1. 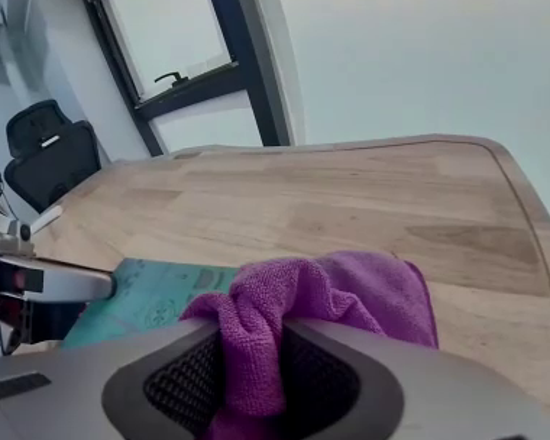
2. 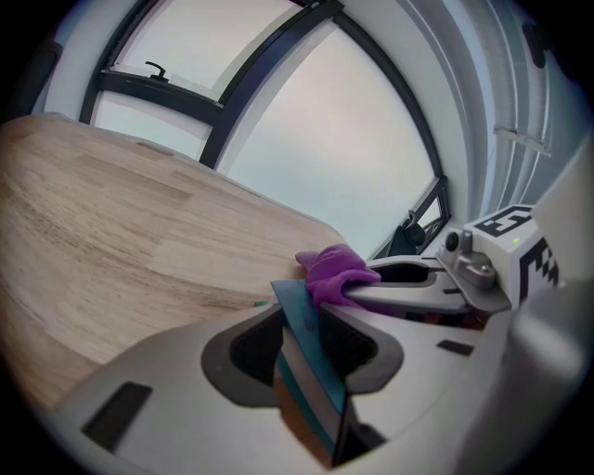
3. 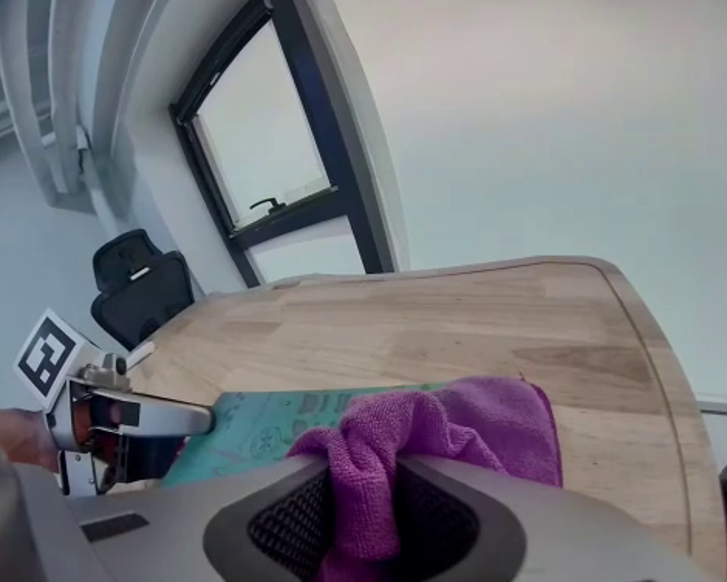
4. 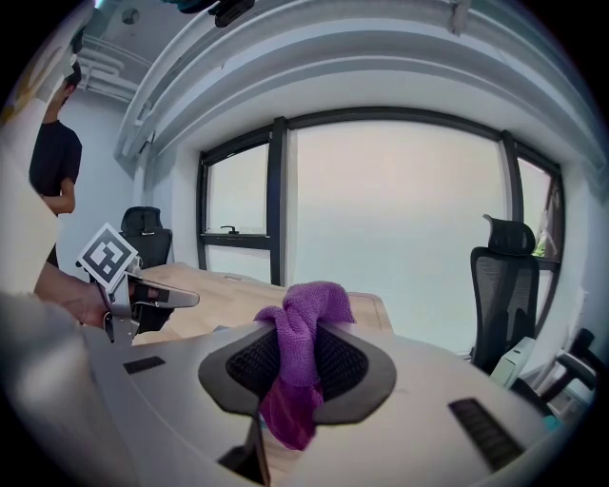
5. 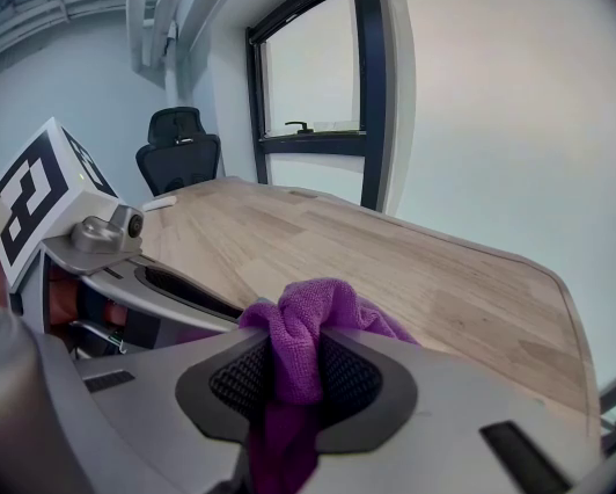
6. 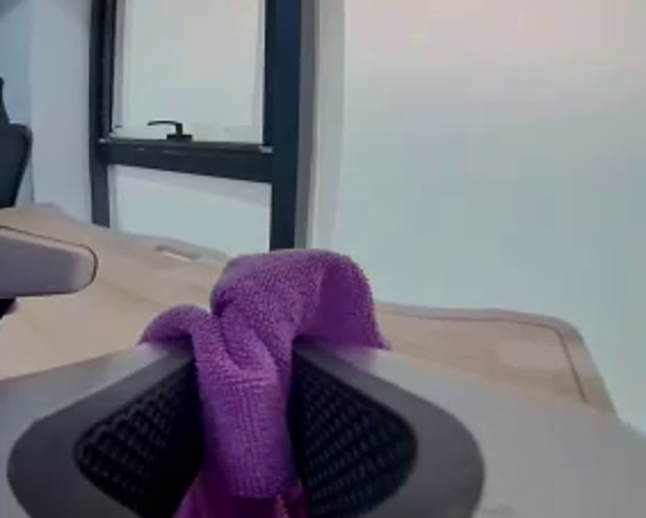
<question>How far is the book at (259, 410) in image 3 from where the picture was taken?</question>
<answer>The z-distance from the camera to the book at (259, 410) in image 3 is 6.6 inches.</answer>
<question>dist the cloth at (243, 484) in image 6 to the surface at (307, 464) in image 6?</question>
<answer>The surface at (307, 464) in image 6 lies at a distance from the cloth at (243, 484) in image 6 of about 0.8 inches.</answer>
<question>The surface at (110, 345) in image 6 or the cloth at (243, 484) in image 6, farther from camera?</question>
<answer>From the camera's viewpoint, the farther of the surface at (110, 345) in image 6 and the cloth at (243, 484) in image 6 is the surface at (110, 345) in image 6.</answer>
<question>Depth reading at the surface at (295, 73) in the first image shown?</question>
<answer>The z-distance from the camera to the surface at (295, 73) in the first image shown is 25.8 inches.</answer>
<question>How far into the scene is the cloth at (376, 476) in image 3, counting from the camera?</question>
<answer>Seen from the camera, the cloth at (376, 476) in image 3 lies at a depth of 2.8 inches.</answer>
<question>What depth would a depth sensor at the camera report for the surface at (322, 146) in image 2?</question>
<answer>The camera's distance to the surface at (322, 146) in image 2 comes out to 27.1 inches.</answer>
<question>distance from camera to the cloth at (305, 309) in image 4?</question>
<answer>In camera coordinates, the cloth at (305, 309) in image 4 has a depth of 3.4 inches.</answer>
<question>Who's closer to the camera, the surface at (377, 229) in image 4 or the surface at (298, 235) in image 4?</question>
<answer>Looking at the surface at (377, 229) in image 4 and the surface at (298, 235) in image 4, the camera sits closer to the surface at (377, 229) in image 4.</answer>
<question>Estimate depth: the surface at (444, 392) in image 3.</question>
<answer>The depth at the surface at (444, 392) in image 3 is 4.7 inches.</answer>
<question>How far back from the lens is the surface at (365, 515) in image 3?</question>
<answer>The camera is separated from the surface at (365, 515) in image 3 by 2.5 inches.</answer>
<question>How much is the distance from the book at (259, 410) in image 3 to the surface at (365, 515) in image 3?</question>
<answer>Between the book at (259, 410) in image 3 and the surface at (365, 515) in image 3, the distance is 5.3 inches.</answer>
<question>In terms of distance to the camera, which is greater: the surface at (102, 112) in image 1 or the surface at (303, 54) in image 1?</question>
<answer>Between the surface at (102, 112) in image 1 and the surface at (303, 54) in image 1, the object deeper in the scene is the surface at (102, 112) in image 1.</answer>
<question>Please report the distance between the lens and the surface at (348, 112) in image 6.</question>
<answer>The surface at (348, 112) in image 6 is at a depth of 32.4 inches.</answer>
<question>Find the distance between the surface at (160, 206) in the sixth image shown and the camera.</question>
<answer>The z-distance from the camera to the surface at (160, 206) in the sixth image shown is 44.9 inches.</answer>
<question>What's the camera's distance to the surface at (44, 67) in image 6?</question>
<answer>The surface at (44, 67) in image 6 has a depth from the camera of 33.2 inches.</answer>
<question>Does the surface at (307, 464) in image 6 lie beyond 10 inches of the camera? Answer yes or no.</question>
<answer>no</answer>
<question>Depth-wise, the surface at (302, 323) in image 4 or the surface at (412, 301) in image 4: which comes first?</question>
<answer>Of the surface at (302, 323) in image 4 and the surface at (412, 301) in image 4, the shallower in depth is the surface at (302, 323) in image 4.</answer>
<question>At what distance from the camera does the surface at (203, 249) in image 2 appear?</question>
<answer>The surface at (203, 249) in image 2 appears at a camera distance of 5.4 inches.</answer>
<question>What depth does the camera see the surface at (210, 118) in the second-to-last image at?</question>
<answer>The surface at (210, 118) in the second-to-last image sits 36.4 inches from the camera.</answer>
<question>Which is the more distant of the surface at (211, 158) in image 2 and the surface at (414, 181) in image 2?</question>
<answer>In terms of distance to the camera, between the surface at (211, 158) in image 2 and the surface at (414, 181) in image 2 the larger belongs to the surface at (414, 181) in image 2.</answer>
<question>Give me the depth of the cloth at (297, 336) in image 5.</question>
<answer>The cloth at (297, 336) in image 5 lies at roughly 3.4 inches from the camera.</answer>
